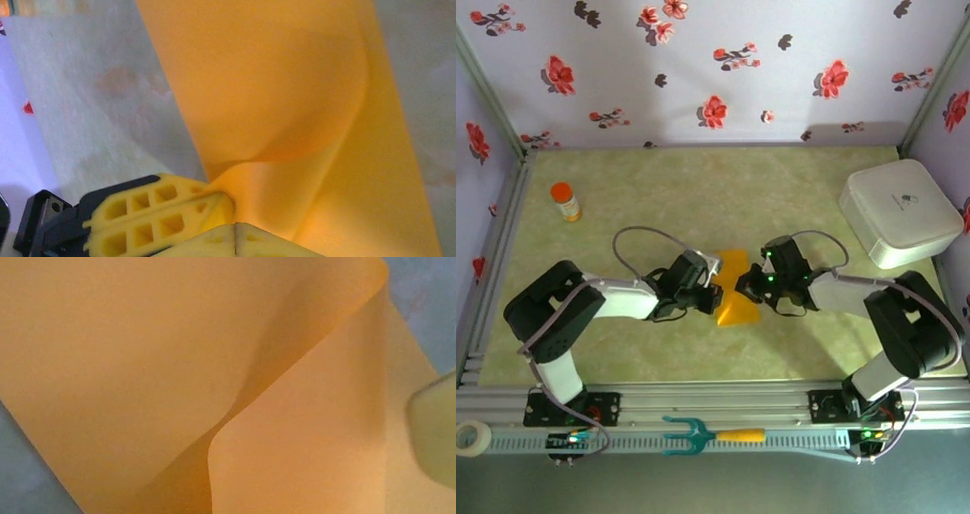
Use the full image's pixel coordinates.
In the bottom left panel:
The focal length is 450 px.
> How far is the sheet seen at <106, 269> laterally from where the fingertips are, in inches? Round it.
left 1 in
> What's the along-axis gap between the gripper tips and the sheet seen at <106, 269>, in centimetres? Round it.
3 cm
